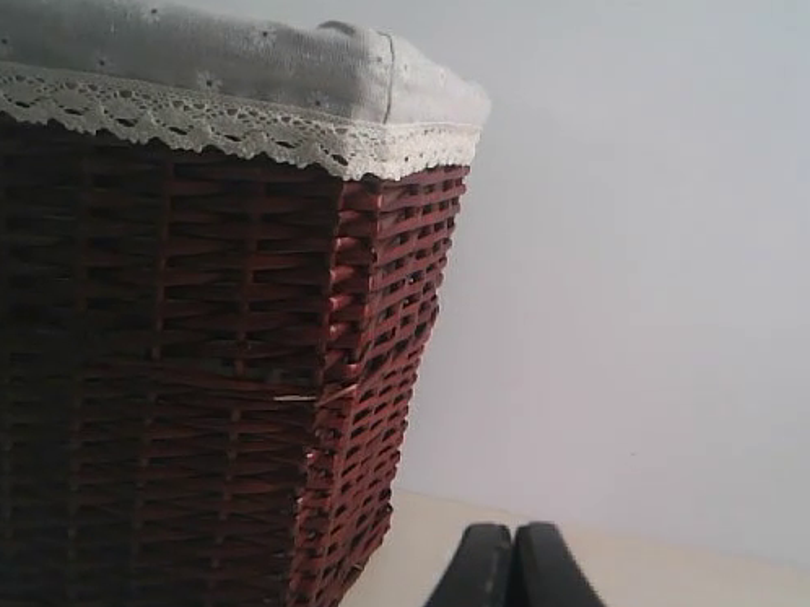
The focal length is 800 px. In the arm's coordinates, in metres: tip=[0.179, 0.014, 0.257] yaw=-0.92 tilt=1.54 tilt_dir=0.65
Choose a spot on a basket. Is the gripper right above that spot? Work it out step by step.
Basket: at (212, 316)
Where the gripper would land: below the picture
Offset right in the picture ≈ -0.127 m
Offset up in the picture ≈ 0.260 m
Picture right, in the arm's axes = (cos(yaw), sin(yaw)) = (cos(-0.92), sin(-0.92)) = (0.606, -0.796)
Picture up, in the arm's axes = (-sin(yaw), cos(yaw)) = (0.796, 0.606)
Move = offset right × picture right + offset up × picture up = -0.127 × (0.606, -0.796) + 0.260 × (0.796, 0.606) = (0.130, 0.259) m
Goal = tip + move = (0.179, 0.014) + (0.130, 0.259) = (0.309, 0.273) m
Distance to move = √(0.130² + 0.259²) = 0.290 m
Lined up (within 0.02 m)? 0.290 ≥ 0.02, so no
